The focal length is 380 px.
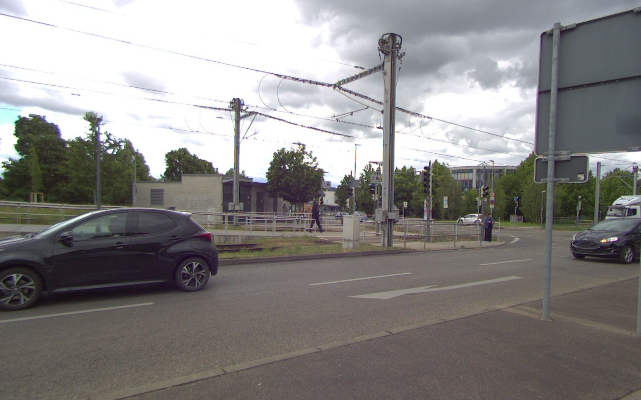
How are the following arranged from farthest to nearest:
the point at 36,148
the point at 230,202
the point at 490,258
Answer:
1. the point at 36,148
2. the point at 230,202
3. the point at 490,258

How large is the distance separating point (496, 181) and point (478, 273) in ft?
228

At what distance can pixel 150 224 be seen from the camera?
22.9 feet

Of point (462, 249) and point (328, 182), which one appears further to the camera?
point (328, 182)

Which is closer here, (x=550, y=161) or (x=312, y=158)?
(x=550, y=161)

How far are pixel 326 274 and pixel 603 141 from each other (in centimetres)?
562

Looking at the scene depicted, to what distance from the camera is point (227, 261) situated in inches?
284

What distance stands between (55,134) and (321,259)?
35.6 meters

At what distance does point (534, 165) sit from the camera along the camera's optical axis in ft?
17.2

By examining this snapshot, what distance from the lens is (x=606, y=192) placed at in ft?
248

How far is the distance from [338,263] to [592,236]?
892 cm

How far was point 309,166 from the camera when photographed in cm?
3746

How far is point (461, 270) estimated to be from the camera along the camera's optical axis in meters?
9.52

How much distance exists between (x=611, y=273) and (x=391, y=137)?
824cm

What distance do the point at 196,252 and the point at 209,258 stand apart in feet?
0.85

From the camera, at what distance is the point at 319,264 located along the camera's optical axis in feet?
32.6

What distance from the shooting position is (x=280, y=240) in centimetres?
1649

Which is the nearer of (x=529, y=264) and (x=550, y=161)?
(x=550, y=161)

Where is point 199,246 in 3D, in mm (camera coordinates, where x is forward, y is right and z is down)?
(7116, -2288, 848)

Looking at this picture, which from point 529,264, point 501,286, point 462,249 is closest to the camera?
point 501,286

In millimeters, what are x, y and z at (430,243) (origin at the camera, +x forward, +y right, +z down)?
(16498, 4737, 1797)

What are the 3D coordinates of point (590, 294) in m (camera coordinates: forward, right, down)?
(6.39, 4.51, 1.52)

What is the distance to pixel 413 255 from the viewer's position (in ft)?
40.5
